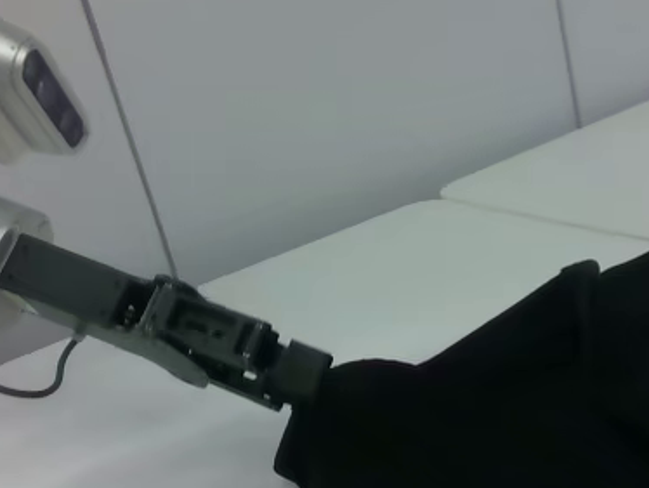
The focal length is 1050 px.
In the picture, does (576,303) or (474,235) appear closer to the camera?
(576,303)

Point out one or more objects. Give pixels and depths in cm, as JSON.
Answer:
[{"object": "shirt", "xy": [613, 445], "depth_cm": 43.1}]

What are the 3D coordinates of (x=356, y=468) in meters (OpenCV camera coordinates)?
(0.014, 0.099, 0.459)

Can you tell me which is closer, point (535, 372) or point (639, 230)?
point (535, 372)

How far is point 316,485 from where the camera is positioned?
0.458 meters

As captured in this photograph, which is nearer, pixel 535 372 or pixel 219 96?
pixel 535 372

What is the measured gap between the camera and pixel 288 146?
0.853m

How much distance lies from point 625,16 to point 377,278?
0.411m

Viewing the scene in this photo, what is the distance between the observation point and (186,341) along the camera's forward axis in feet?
1.428

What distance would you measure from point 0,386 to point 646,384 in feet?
1.412

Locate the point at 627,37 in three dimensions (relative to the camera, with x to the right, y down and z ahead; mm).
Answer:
(276, -188, 962)

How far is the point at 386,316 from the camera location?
64.1cm

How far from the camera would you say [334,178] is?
87.5cm

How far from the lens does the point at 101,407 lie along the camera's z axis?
0.631 metres

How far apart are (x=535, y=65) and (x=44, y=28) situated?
0.420 m

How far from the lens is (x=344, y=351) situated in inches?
23.84

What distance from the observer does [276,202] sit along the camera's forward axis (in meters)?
0.858

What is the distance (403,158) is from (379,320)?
0.286 meters
